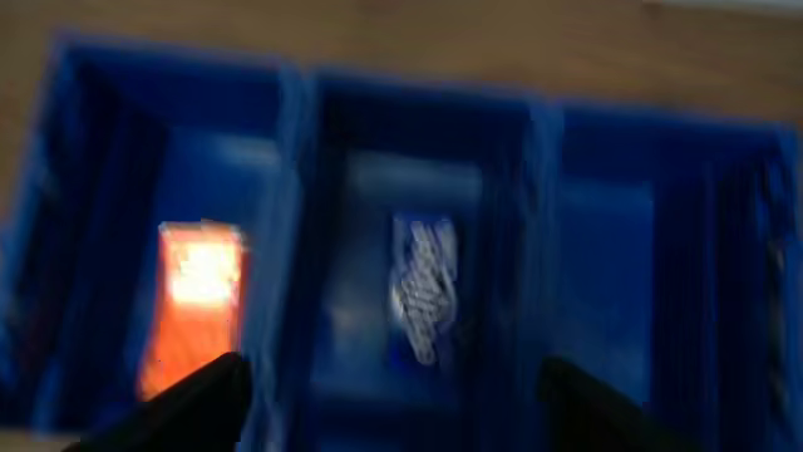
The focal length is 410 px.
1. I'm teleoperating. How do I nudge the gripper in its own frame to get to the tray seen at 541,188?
The fingertips need to go 2.3 in to the right, 0.3 in up and 3.4 in forward.
